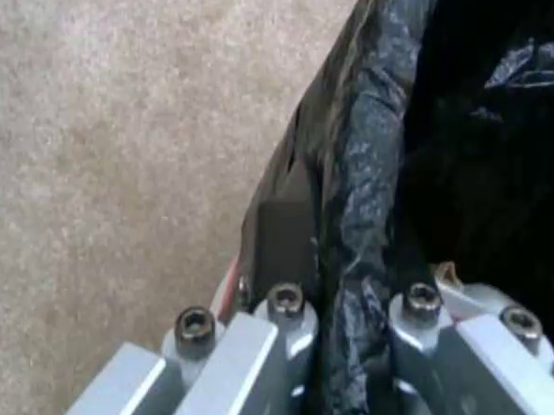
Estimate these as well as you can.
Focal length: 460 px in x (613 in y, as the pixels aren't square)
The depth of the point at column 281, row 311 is 9.2 cm.
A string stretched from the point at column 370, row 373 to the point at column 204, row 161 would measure 37.7 cm.
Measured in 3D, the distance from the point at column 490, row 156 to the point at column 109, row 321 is 28.4 cm.
